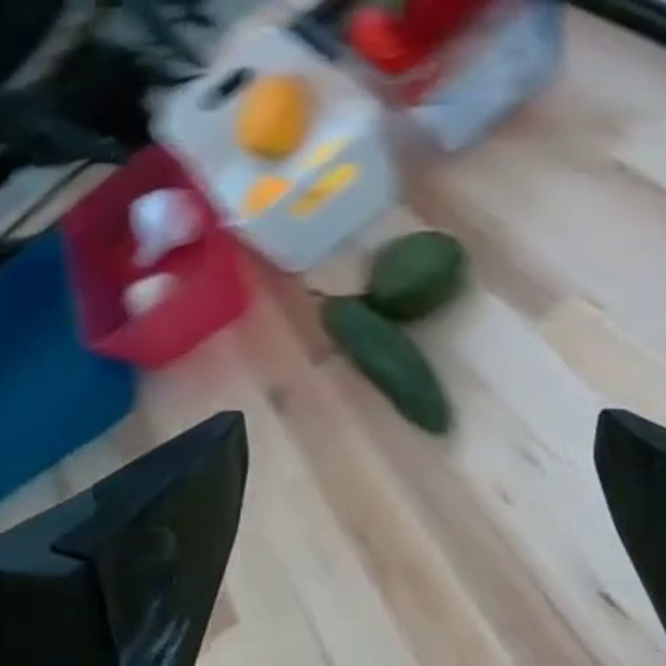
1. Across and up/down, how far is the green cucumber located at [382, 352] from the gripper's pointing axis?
The alignment correction needed for the green cucumber located at [382, 352] in the gripper's own frame is 2 mm left and 94 mm down.
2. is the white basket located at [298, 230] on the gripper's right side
no
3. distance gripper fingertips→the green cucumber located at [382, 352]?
Around 287 mm to the green cucumber located at [382, 352].
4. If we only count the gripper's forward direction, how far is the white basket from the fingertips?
Around 358 mm forward.
